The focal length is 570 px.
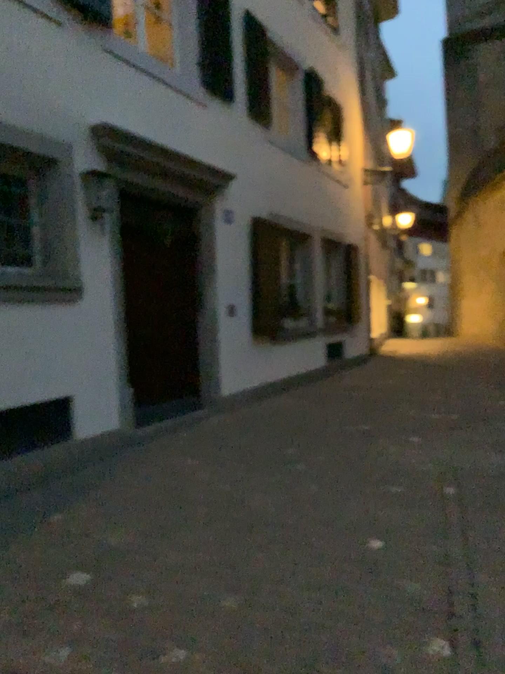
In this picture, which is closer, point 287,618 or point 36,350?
point 287,618

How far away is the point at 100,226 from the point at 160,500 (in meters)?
2.30

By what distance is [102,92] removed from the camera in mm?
4727

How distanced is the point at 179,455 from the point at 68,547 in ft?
5.63

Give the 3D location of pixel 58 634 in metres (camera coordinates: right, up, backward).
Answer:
(-0.79, -1.24, -2.33)

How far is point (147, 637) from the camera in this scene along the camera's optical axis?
7.54 ft

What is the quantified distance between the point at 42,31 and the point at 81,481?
131 inches

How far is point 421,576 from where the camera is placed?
274cm

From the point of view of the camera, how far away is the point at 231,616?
7.99ft

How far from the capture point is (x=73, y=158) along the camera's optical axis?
179 inches

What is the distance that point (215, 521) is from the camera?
3.41m

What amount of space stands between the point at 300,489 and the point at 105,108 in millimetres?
3432

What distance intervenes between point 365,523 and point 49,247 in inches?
120

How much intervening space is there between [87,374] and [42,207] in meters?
1.35

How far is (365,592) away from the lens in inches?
103

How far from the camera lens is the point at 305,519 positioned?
11.3 ft

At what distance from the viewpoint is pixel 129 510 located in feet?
11.8

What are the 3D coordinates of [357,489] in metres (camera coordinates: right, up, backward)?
(0.74, -1.11, -3.96)

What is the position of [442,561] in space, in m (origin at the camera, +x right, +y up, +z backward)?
(0.97, -1.18, -2.90)
